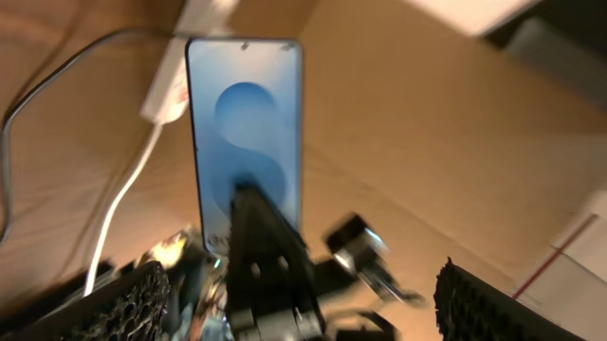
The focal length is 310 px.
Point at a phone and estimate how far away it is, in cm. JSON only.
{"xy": [243, 70], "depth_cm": 20.1}
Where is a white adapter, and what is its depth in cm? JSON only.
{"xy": [174, 100], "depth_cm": 41.5}
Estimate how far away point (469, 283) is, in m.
0.078
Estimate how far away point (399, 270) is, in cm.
79.6
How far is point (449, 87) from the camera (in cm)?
70.4
